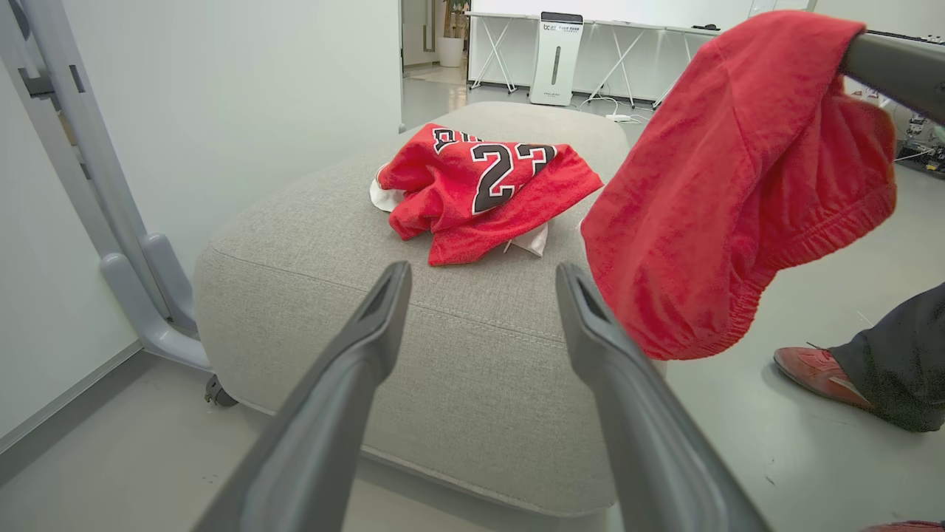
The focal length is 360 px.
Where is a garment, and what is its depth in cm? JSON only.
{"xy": [749, 187], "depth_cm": 16.4}
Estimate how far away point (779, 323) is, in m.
0.828
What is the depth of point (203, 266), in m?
0.405
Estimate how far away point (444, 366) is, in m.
0.328
